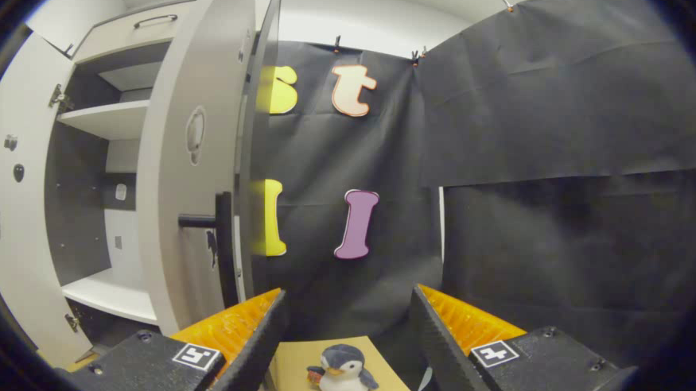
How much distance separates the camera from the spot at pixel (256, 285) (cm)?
36.3 cm.
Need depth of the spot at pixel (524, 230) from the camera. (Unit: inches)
24.3 in.
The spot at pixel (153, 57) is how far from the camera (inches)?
13.6 in.
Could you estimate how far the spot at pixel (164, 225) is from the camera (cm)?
11.7 cm.
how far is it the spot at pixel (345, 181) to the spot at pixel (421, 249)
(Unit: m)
0.428 m.
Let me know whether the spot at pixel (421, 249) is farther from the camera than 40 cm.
Yes.
